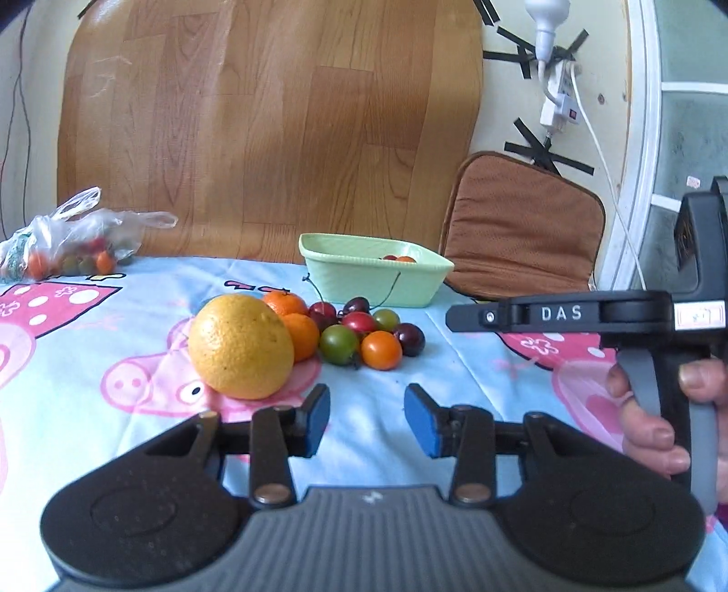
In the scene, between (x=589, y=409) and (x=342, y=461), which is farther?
(x=589, y=409)

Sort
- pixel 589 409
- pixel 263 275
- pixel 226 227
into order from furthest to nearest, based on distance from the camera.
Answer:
1. pixel 226 227
2. pixel 263 275
3. pixel 589 409

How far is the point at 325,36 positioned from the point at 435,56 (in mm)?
178

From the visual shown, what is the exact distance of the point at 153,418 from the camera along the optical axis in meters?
0.16

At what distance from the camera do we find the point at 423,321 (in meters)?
0.35

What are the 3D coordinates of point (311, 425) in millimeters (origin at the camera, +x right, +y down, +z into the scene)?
(-20, 38, 109)

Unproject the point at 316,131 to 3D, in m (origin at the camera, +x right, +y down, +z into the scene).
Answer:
(-0.085, -0.276, 0.458)

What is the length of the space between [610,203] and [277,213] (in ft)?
2.30

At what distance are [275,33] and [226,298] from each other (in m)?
0.47

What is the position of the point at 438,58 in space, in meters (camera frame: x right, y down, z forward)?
(0.106, -0.411, 0.425)

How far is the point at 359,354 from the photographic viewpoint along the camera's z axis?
10.03 inches

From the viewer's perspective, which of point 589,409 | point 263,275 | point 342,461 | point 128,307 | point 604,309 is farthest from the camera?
point 263,275

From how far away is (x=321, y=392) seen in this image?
0.442 feet

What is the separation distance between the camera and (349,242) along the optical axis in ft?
1.62

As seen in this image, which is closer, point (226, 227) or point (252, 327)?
point (252, 327)

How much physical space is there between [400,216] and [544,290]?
0.947ft

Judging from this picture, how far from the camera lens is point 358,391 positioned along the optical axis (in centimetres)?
22.2

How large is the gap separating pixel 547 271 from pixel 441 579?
0.67 meters

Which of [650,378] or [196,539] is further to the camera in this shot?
[650,378]

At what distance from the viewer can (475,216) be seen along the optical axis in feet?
1.80

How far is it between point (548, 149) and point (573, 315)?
0.56 metres

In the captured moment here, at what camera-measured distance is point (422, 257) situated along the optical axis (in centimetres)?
46.0

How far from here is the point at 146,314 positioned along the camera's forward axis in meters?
0.27
